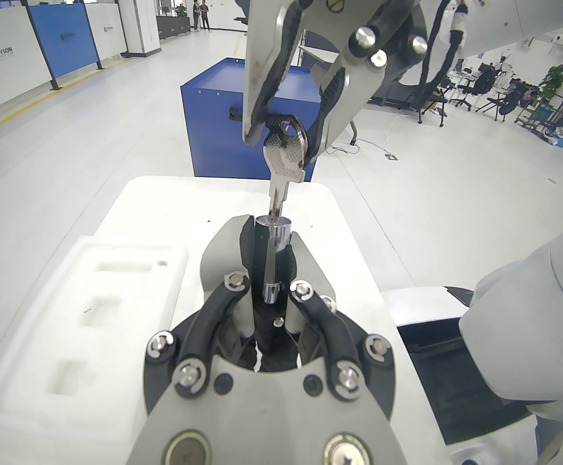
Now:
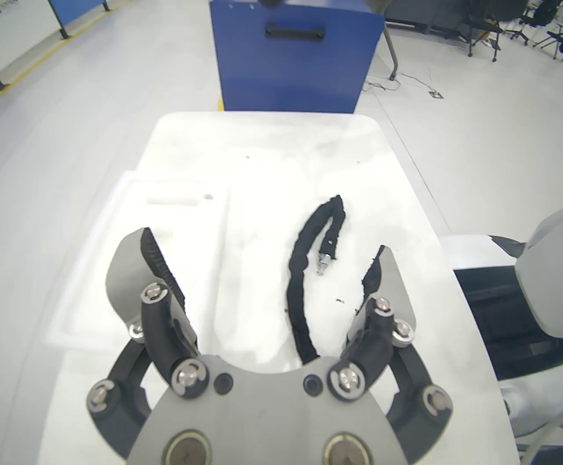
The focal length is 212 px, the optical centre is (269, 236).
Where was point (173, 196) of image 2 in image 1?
[127, 262]
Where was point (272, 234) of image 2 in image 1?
hidden
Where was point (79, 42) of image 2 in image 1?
[69, 94]
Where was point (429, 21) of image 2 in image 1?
[384, 95]
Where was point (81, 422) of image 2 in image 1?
out of view
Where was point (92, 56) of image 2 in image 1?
[80, 109]
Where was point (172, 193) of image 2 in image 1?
[127, 258]
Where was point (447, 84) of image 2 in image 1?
[401, 148]
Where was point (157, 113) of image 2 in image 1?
[137, 166]
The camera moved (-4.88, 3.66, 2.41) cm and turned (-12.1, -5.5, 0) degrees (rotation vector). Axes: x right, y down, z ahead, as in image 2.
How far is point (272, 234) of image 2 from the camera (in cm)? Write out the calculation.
Same point in image 1: hidden, so can't triangulate
Estimated depth ≈ 37.4 cm
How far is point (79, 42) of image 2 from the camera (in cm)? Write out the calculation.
Same point in image 1: (69, 94)
Lens distortion: too large to triangulate
Estimated depth ≈ 253.7 cm
